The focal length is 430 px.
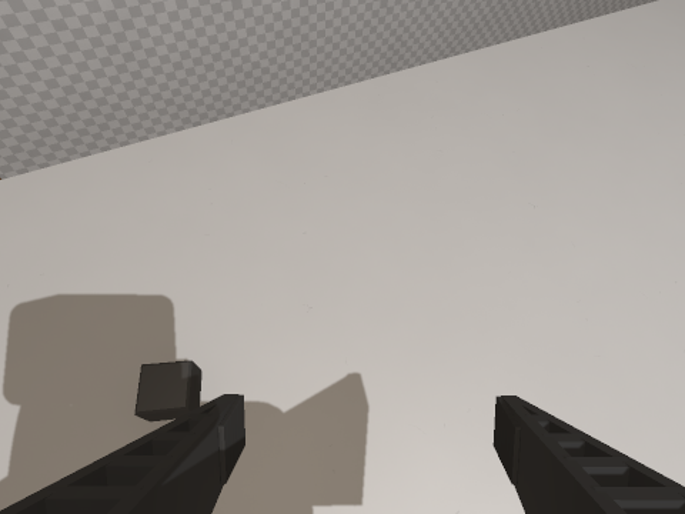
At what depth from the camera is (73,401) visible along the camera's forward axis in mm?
199

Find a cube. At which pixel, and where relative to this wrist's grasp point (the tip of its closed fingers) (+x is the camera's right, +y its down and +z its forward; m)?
(167,390), offset (-0.079, 0.011, 0.068)

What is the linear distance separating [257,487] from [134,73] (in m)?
0.602

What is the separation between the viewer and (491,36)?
86.3 cm

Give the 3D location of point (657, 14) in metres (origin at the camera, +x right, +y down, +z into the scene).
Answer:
(0.300, -0.231, 0.384)

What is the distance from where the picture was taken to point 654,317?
23.1 centimetres

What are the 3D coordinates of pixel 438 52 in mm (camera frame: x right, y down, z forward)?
(192, -406, 833)

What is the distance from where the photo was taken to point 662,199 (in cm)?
27.4

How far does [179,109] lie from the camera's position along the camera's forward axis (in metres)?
0.686

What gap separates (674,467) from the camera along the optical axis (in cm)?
19.4

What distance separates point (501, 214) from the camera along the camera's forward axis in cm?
26.1

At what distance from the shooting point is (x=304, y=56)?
70.5 cm

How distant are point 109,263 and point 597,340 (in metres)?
0.263

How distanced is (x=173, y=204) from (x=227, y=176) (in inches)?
1.38

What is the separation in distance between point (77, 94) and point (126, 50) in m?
0.091
